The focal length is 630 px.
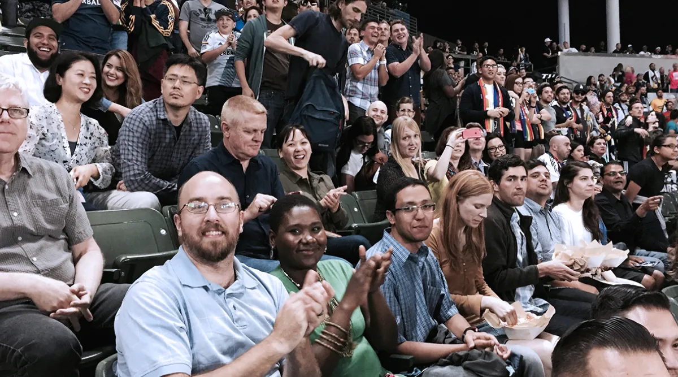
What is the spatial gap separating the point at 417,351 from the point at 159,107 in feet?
5.73

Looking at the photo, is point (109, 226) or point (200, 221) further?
point (109, 226)

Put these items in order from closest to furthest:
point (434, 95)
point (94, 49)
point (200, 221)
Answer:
point (200, 221)
point (94, 49)
point (434, 95)

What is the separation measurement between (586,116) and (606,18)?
522 inches

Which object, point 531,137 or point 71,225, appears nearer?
point 71,225

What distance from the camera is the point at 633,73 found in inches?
596

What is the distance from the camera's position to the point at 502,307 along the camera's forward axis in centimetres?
274

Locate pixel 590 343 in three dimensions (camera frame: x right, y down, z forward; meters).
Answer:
(0.54, 0.33, 1.35)

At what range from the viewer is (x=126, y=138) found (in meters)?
3.06

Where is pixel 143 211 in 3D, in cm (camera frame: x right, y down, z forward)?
(-86, 10, 278)

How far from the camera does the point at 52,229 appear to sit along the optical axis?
2107mm

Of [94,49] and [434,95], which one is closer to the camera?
[94,49]

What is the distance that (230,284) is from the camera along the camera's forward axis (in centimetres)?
180

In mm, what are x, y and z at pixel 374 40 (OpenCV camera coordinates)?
(307, -1280, 5477)

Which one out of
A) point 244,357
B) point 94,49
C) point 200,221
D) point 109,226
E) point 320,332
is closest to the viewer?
point 244,357

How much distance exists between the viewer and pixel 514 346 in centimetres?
254

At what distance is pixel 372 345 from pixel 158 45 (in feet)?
10.4

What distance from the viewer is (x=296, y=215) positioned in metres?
2.35

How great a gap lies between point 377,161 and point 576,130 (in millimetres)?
4359

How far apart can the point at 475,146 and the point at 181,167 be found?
2615 mm

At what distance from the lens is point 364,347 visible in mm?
2238

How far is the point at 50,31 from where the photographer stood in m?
3.48

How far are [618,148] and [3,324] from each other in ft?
25.1
